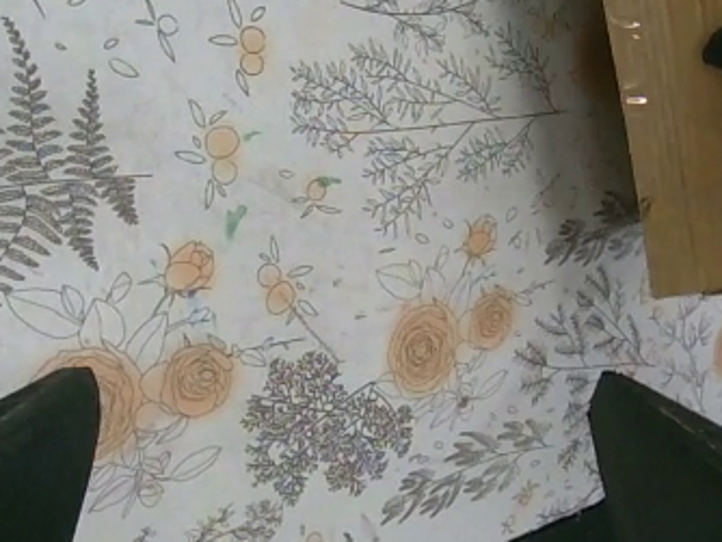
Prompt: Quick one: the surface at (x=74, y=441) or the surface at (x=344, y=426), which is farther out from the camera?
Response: Measured from the camera, the farther of the surface at (x=344, y=426) and the surface at (x=74, y=441) is the surface at (x=344, y=426).

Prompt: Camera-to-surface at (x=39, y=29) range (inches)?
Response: In camera coordinates, the surface at (x=39, y=29) has a depth of 9.7 inches.

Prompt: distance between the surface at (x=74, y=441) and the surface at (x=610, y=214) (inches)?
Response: distance from the surface at (x=74, y=441) to the surface at (x=610, y=214) is roughly 13.5 inches

